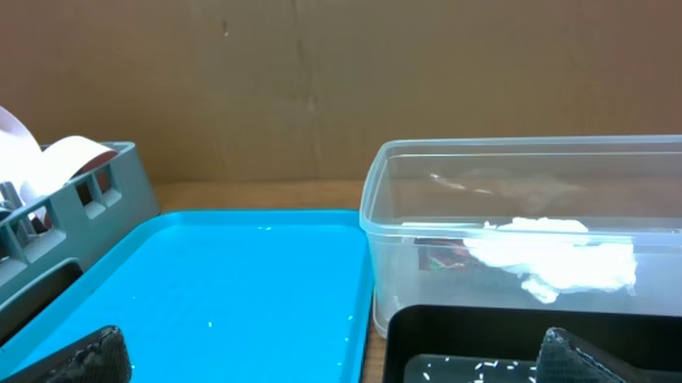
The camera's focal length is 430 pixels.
Q1. Robot, how far forward along the tool axis is the black tray seen at x=450, y=338 from your fingertips, in millimeters? Digits only.
A1. 174

Q2. How far apart sideways are the gripper tips and the black tray seen at x=450, y=338, and in what direction, in millimeters? Digits only. Count right as positive.
A2. +88

